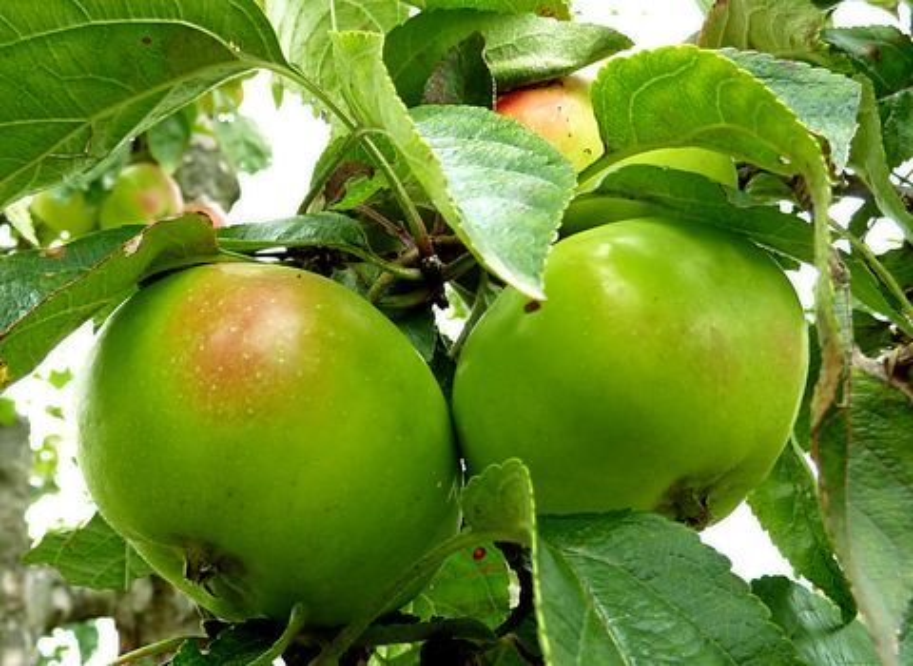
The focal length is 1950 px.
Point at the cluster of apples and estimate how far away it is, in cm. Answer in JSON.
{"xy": [364, 421], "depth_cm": 39.4}
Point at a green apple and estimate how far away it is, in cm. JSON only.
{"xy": [269, 444], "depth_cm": 38.6}
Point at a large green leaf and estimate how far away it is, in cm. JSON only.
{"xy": [735, 130], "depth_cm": 39.1}
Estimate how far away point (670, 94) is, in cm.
39.7
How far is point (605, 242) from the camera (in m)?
0.402
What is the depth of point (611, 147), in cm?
42.3
